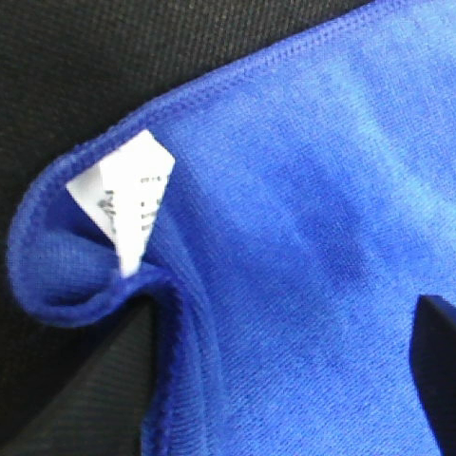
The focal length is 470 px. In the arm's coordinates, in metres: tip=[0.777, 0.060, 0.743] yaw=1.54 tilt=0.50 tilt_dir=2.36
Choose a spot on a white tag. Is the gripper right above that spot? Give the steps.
White tag: at (125, 203)
Going straight down, the gripper lands at: (268, 319)
Gap right in the image ~ -0.038 m
Gap up in the image ~ 0.032 m
Image right, in the arm's axes = (cos(yaw), sin(yaw)) = (cos(1.54), sin(1.54)) = (0.031, 1.000)
Image up, in the arm's axes = (-sin(yaw), cos(yaw)) = (-1.000, 0.031)
Move = gap right * image right + gap up * image up = -0.038 * (0.031, 1.000) + 0.032 * (-1.000, 0.031) = (-0.033, -0.037) m
Goal = tip + move = (0.777, 0.060) + (-0.033, -0.037) = (0.744, 0.023) m
Length of the move = sqrt((-0.033)**2 + (-0.037)**2) = 0.050 m
Lined up (within 0.02 m)? 0.050 >= 0.02, so no
